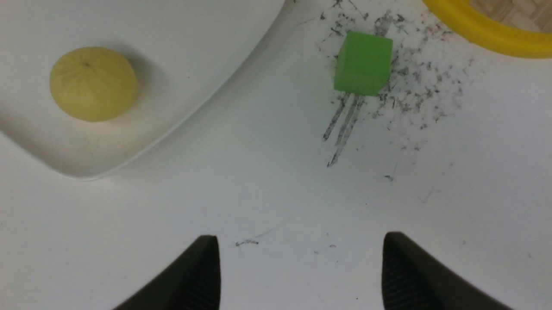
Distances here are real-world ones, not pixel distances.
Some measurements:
The vector from the spot at (102, 161) to the spot at (69, 250) has a length of 6.6 centimetres.
Along the camera's viewing axis, the spot at (295, 206) is 29.6 centimetres out.
Seen from the camera, of the spot at (69, 250) and the spot at (265, 39) the further one is the spot at (265, 39).
